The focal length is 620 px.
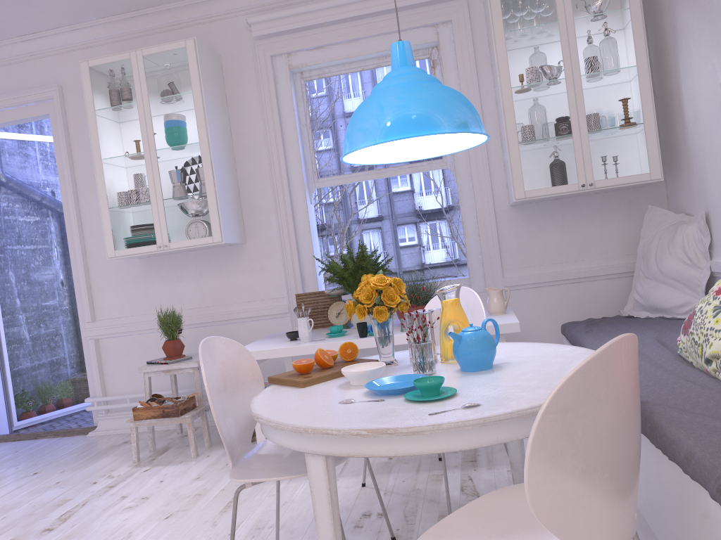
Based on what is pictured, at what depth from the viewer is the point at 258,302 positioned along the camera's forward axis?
433 cm

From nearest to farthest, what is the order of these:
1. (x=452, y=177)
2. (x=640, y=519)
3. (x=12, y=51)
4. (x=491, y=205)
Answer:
(x=640, y=519), (x=491, y=205), (x=12, y=51), (x=452, y=177)

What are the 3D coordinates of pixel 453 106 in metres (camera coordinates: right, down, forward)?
(0.32, -0.56, 2.15)

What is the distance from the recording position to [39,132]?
6001 mm

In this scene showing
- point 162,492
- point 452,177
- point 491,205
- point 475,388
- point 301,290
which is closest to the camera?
point 475,388

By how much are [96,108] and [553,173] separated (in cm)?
291

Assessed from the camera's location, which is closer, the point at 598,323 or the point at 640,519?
the point at 640,519

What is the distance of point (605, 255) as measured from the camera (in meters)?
3.92

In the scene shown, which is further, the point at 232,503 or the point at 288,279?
the point at 288,279

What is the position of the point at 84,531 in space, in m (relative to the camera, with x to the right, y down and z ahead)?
(-1.21, 1.15, 2.74)

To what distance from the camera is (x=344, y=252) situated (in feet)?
25.0

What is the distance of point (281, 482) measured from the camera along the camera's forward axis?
3.03 m

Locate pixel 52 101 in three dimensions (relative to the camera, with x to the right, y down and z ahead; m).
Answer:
(-2.27, -1.24, 4.60)

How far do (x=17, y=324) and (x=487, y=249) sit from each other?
382cm

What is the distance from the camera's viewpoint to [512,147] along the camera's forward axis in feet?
11.8

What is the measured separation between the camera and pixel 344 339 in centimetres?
327

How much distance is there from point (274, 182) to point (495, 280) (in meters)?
1.62

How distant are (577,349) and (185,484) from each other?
2121 mm

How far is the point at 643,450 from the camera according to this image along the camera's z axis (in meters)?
2.06

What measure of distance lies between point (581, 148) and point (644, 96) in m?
0.43

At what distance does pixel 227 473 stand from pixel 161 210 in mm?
1727

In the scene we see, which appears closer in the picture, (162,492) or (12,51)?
(162,492)

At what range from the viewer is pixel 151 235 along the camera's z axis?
13.2 feet
